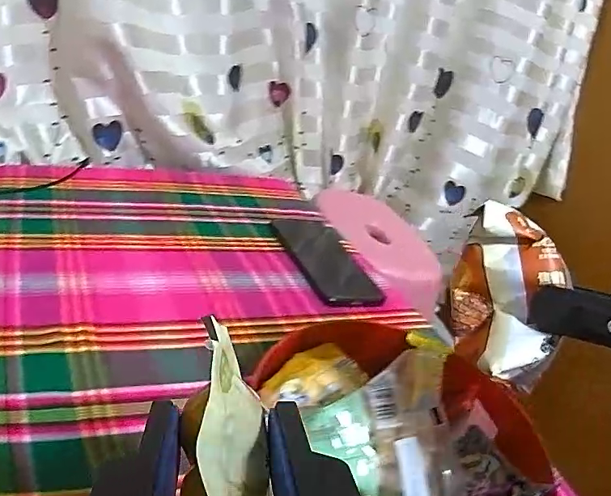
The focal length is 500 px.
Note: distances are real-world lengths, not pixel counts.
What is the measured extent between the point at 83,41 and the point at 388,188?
639mm

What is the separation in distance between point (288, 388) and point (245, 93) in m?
0.59

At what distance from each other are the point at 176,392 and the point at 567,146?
0.98 meters

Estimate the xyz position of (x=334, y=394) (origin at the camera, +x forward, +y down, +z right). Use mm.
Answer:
(283, 85, 19)

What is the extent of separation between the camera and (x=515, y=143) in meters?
0.95

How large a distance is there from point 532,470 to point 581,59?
0.92 meters

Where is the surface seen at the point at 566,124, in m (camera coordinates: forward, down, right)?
(0.956, -0.273, 0.574)

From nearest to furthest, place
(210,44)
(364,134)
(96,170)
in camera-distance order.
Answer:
1. (96,170)
2. (210,44)
3. (364,134)

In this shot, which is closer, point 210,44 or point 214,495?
point 214,495

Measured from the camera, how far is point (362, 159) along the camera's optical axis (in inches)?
36.68

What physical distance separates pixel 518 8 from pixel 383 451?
890mm

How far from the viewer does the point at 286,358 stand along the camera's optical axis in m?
0.32

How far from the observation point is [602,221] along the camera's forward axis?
0.91 metres

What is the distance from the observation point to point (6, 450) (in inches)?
9.08

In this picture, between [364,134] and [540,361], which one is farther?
[364,134]

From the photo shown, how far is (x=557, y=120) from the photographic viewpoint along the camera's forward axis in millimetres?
950

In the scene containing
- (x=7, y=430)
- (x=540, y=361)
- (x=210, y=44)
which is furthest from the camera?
(x=210, y=44)

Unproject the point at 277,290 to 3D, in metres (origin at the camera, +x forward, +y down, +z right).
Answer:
(0.479, 0.040, -0.026)

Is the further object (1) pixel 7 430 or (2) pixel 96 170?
(2) pixel 96 170

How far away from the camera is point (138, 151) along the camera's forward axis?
69.8 cm

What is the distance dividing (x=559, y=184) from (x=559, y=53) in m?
0.28

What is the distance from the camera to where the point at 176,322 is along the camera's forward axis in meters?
0.39

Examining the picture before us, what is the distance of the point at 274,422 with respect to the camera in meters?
0.11
